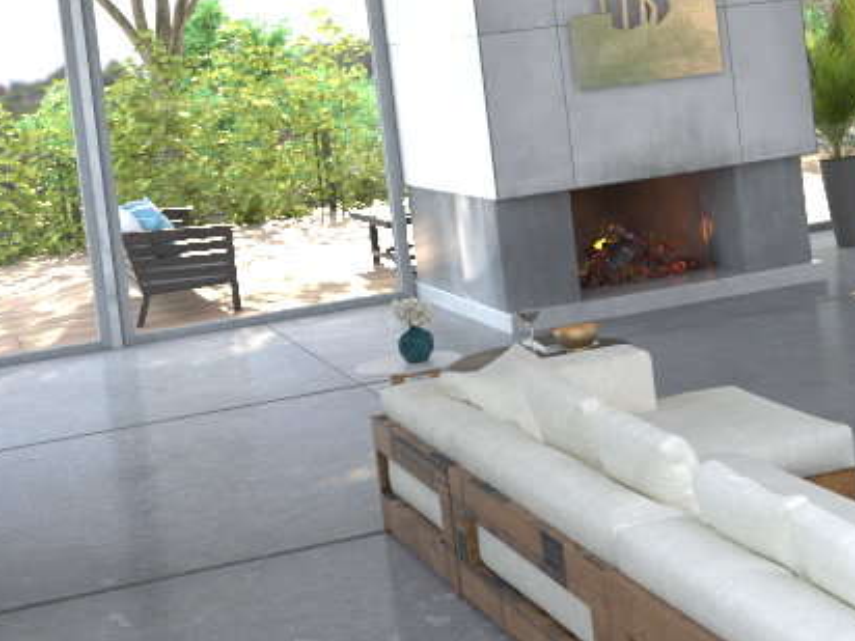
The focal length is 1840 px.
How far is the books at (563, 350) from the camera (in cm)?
738.1
